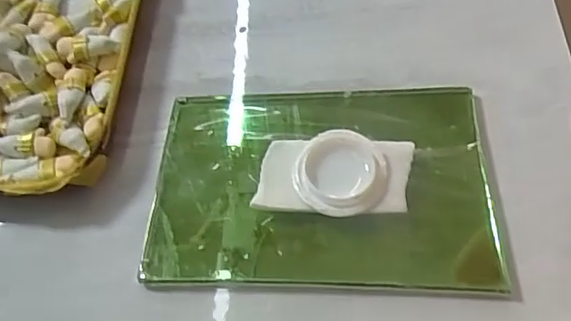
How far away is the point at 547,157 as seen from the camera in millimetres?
171

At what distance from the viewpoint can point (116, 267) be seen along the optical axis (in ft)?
0.531

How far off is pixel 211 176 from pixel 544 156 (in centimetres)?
10.6

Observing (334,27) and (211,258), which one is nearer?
(211,258)

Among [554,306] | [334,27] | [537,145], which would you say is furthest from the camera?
[334,27]

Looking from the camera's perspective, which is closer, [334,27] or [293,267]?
[293,267]

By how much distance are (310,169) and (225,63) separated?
0.188ft

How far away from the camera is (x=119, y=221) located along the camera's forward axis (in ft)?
0.554

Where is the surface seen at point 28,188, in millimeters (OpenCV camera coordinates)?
(-77, 8, 160)

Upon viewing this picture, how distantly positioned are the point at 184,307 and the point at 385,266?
60 millimetres

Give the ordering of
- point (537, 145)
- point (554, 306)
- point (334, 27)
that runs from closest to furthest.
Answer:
point (554, 306) < point (537, 145) < point (334, 27)

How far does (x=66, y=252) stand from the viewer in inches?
6.48

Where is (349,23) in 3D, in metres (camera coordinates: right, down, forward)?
(0.024, -0.052, 0.205)

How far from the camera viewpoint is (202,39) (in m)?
0.202

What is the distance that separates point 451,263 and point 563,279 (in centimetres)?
3.3

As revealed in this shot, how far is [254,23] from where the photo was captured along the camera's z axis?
204 millimetres

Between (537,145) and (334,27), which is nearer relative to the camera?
(537,145)

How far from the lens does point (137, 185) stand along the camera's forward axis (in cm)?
17.5

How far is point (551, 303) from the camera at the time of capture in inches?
5.97

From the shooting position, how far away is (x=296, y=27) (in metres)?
0.203

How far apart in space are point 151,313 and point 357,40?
0.120 metres

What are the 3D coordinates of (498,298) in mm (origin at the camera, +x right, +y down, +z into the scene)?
(61, 39, 153)

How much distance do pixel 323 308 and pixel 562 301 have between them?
68 mm
